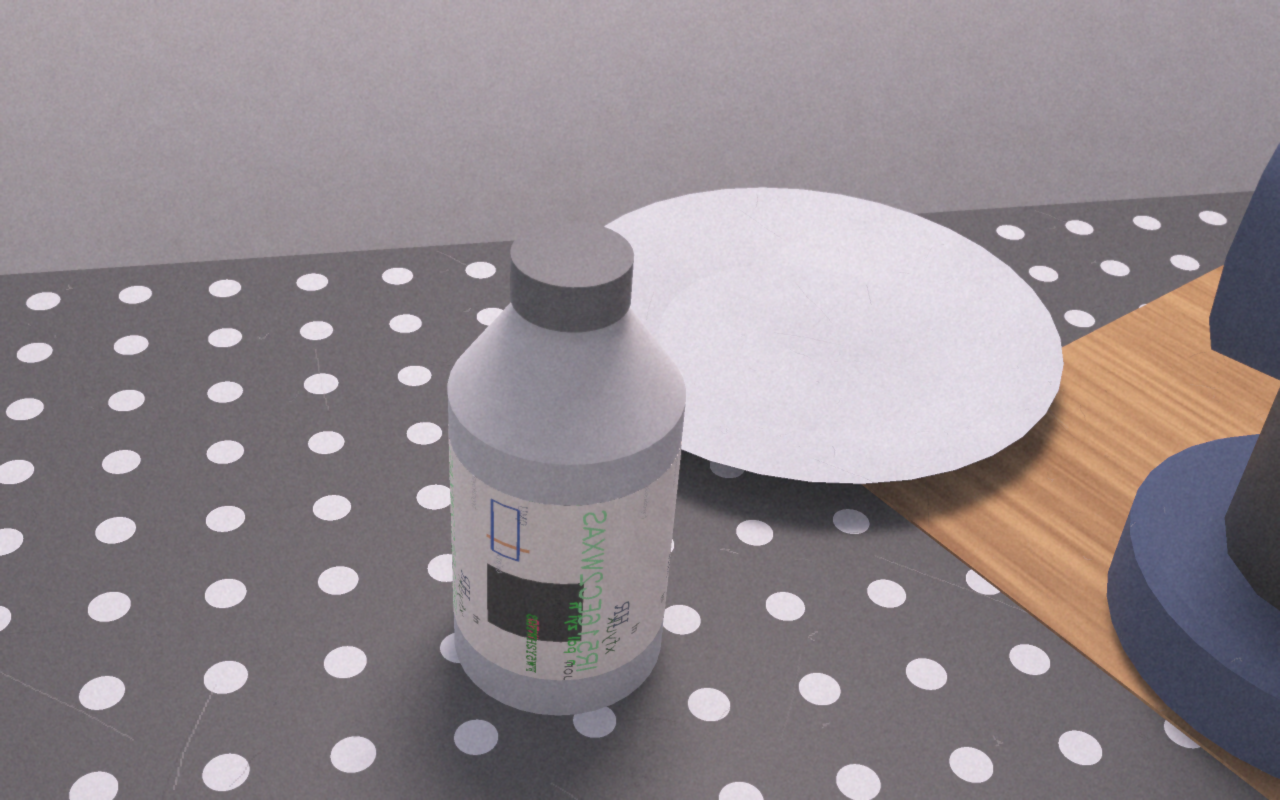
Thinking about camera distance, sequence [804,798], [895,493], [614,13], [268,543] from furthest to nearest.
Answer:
[614,13], [895,493], [268,543], [804,798]

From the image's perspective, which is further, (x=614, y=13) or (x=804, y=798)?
(x=614, y=13)

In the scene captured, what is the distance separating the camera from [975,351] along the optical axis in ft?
1.777

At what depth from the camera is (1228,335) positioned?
1.224 feet

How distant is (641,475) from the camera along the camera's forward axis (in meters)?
0.359

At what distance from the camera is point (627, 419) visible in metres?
0.352

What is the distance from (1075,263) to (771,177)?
0.369 metres

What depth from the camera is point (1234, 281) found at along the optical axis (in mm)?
358

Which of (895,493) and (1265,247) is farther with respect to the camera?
(895,493)

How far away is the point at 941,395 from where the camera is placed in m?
0.524

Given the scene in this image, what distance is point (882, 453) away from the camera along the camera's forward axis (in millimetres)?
485

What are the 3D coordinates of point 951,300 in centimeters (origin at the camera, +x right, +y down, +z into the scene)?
(12.4, -3.9, 56.8)

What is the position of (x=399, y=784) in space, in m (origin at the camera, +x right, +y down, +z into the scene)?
(-0.064, 0.103, 0.383)

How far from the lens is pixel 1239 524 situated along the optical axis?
41.6 cm

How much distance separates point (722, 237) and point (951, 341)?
10.5 cm

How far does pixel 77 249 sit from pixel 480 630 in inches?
23.22

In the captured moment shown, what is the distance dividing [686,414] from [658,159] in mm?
464
